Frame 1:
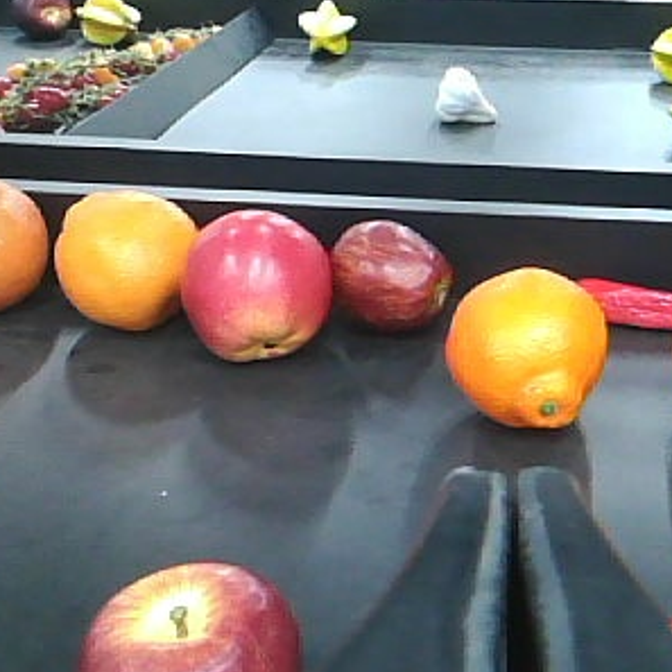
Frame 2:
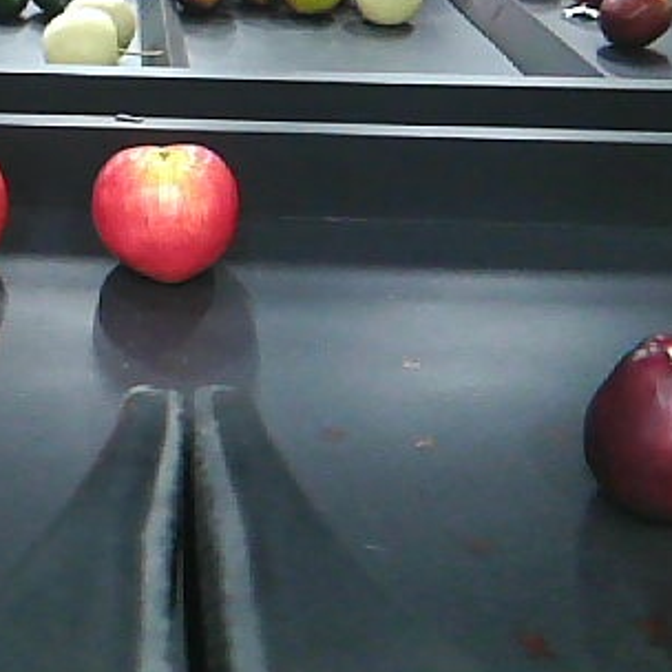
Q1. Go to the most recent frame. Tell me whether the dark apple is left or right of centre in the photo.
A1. Left

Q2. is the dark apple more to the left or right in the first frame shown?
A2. Left

